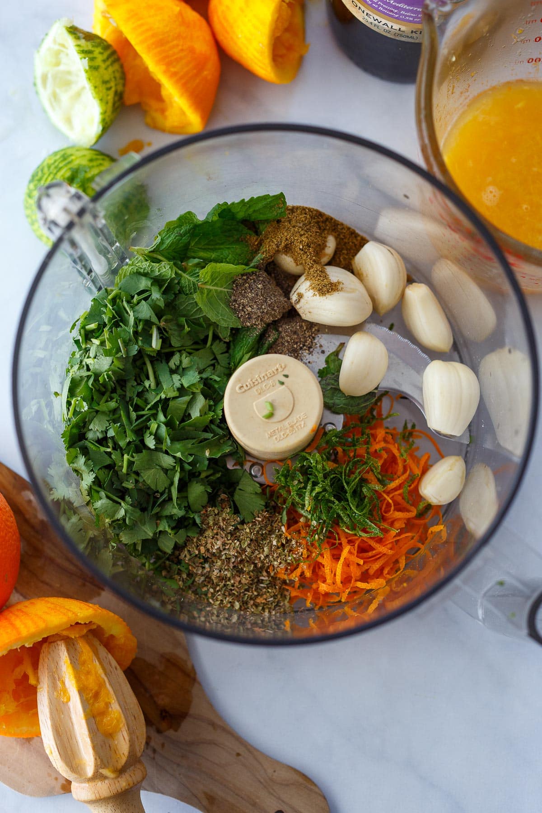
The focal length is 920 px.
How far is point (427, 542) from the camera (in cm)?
39.4
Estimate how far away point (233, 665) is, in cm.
41.2
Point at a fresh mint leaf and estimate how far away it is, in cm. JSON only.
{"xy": [251, 209], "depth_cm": 38.6}
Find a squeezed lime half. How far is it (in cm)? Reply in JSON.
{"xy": [78, 82], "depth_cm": 42.3}
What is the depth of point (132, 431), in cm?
37.3
